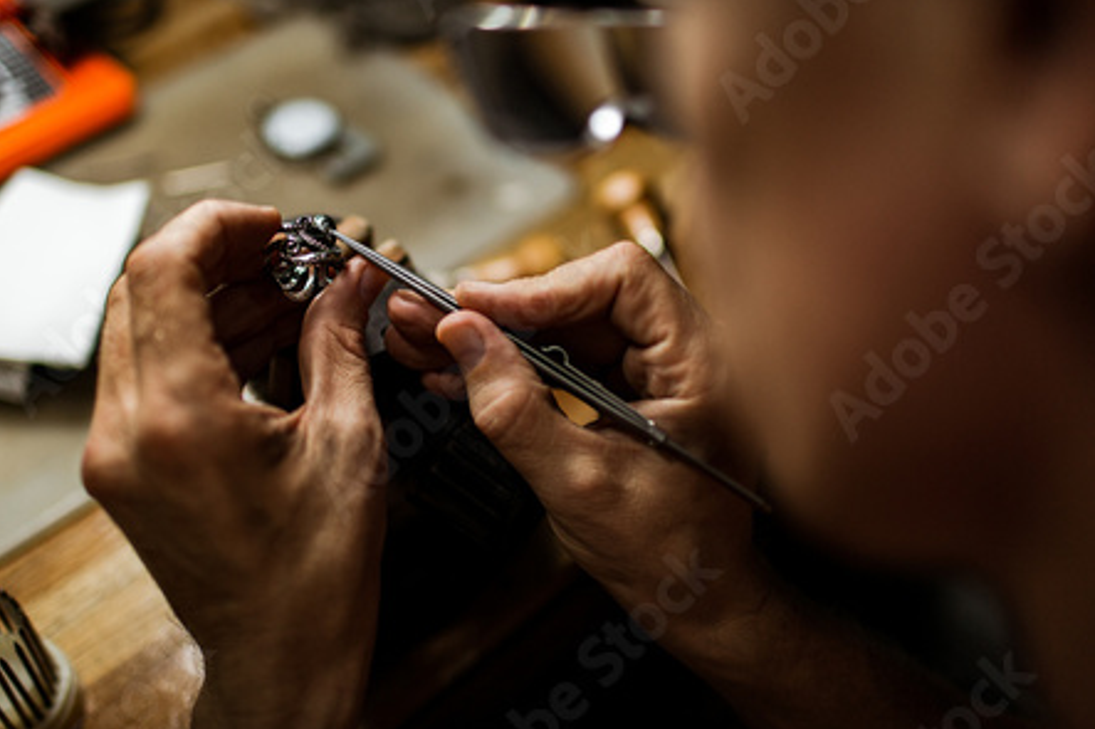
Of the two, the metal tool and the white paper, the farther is the white paper.
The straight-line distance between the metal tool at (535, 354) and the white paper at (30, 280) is 213 millimetres.
